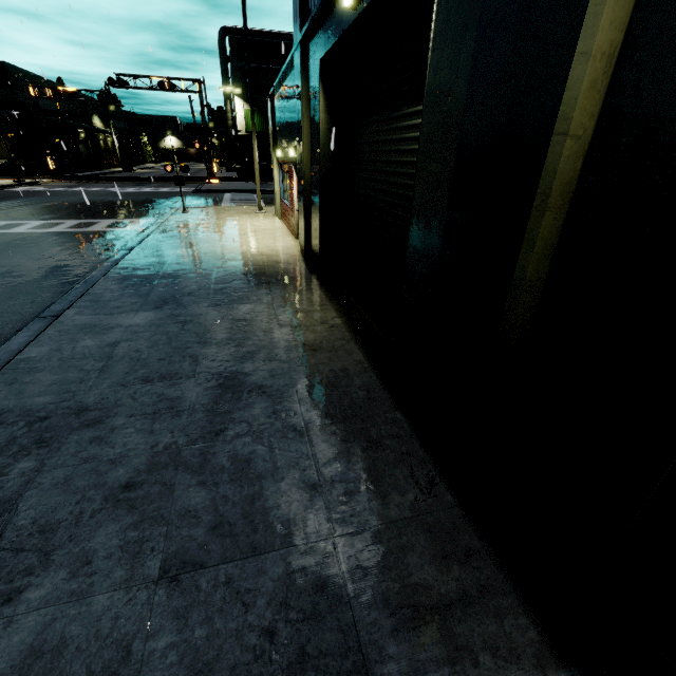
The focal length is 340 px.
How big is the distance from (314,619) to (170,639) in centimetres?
87

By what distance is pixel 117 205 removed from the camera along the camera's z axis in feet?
68.7

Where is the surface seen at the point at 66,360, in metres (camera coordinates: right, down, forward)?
(-3.83, 0.32, 4.76)

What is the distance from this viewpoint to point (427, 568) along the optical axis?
8.02 feet

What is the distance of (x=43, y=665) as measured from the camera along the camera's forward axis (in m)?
1.93

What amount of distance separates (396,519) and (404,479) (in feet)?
1.37

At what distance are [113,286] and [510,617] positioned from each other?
8541mm

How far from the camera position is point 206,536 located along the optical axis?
262 centimetres

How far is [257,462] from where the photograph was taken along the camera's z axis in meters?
3.26

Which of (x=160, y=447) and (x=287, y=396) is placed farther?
(x=287, y=396)

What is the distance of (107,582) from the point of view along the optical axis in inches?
91.2

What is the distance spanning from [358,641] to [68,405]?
12.8 feet

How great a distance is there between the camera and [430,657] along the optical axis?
2008 mm

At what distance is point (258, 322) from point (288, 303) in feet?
3.32

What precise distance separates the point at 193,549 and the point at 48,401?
2868 mm

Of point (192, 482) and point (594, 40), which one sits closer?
point (594, 40)

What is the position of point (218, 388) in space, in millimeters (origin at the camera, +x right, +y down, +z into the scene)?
(-1520, 636, 4285)

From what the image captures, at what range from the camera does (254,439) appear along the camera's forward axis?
138 inches

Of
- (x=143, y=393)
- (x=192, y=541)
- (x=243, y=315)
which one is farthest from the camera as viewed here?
(x=243, y=315)

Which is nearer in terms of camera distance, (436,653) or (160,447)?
(436,653)

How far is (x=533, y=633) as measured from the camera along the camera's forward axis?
212 cm

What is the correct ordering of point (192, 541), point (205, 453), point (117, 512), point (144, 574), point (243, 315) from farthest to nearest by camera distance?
point (243, 315) > point (205, 453) > point (117, 512) > point (192, 541) > point (144, 574)

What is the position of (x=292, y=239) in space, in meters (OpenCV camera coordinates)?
(-1.66, -3.57, 12.22)
